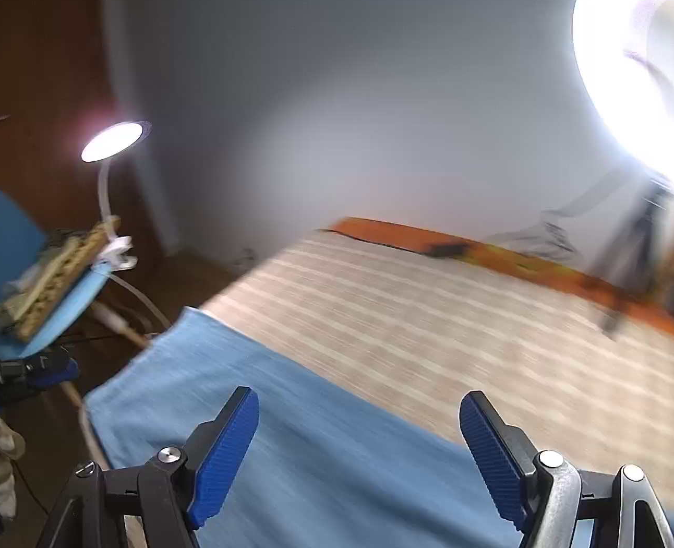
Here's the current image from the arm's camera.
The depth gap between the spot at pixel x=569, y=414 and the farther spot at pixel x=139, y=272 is one hundred eight centimetres.
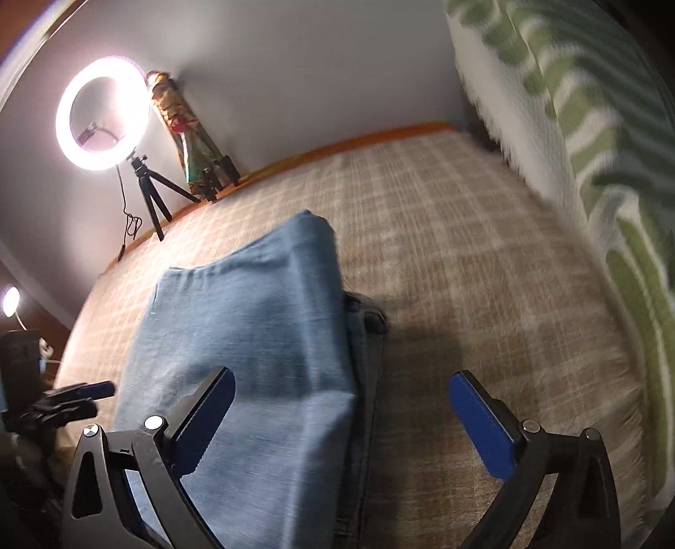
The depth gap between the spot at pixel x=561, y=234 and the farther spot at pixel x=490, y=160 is nine centimetres.
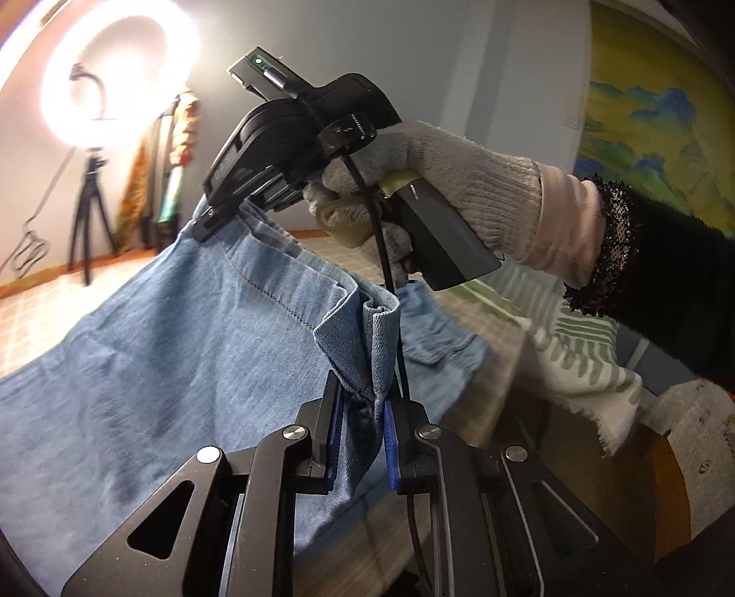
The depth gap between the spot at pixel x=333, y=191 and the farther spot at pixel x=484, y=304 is forty-four centimetres.
